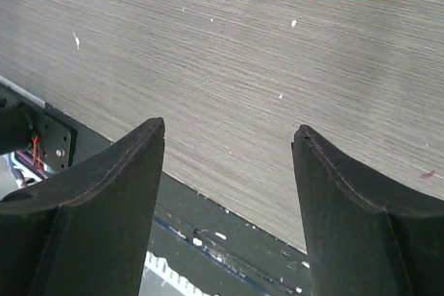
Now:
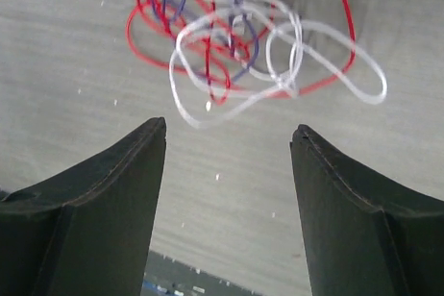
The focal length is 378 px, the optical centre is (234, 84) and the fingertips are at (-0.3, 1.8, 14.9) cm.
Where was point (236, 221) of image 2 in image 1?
[285, 147]
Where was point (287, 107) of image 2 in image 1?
[363, 22]
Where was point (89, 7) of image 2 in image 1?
out of view
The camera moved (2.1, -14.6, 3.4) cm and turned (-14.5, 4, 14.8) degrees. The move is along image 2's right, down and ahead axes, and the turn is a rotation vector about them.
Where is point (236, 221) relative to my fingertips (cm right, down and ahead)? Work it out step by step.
Same point in image 1: (285, 147)
Lens distortion: small
Corrected for the turn = (285, 147) rotated by (14.5, -4, -14.8) degrees = (260, 40)
Disparity in y = 40 − 221 = -181 px
Pixels from centre = 40 − 84 = -44 px
Depth = (focal length × move down − pixels from centre × move ahead) / disparity = (378 × (-14.6) − (-44) × 3.4) / (-181) = (-5518.8 − (-149.6)) / (-181) = -5369.2 / (-181) = 29.7 cm
Right of the camera = (x − centre x) × depth / focal length = (236 − 234) × 29.7 / 378 = 0.2 cm
Down from the camera = (y − centre y) × depth / focal length = (221 − 84) × 29.7 / 378 = 10.8 cm
From the fingertips = (right, down, depth) − fingertips = (0.2, 10.8, 29.7) − (-0.3, 1.8, 14.9) = (0.5, 9.0, 14.8) cm
Between the fingers? no
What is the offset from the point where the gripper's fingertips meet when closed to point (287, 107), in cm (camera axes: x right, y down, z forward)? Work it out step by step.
Same point in image 1: (363, 22)
Lens distortion: small
Corrected for the turn = (363, 22) rotated by (14.5, -4, -14.8) degrees = (310, -110)
Disparity in y = -110 − 107 = -217 px
Pixels from centre = -110 − 84 = -194 px
Depth = (focal length × move down − pixels from centre × move ahead) / disparity = (378 × (-14.6) − (-194) × 3.4) / (-217) = (-5518.8 − (-659.6)) / (-217) = -4859.2 / (-217) = 22.4 cm
Right of the camera = (x − centre x) × depth / focal length = (287 − 234) × 22.4 / 378 = 3.1 cm
Down from the camera = (y − centre y) × depth / focal length = (107 − 84) × 22.4 / 378 = 1.4 cm
From the fingertips = (right, down, depth) − fingertips = (3.1, 1.4, 22.4) − (-0.3, 1.8, 14.9) = (3.4, -0.4, 7.5) cm
Between the fingers? no
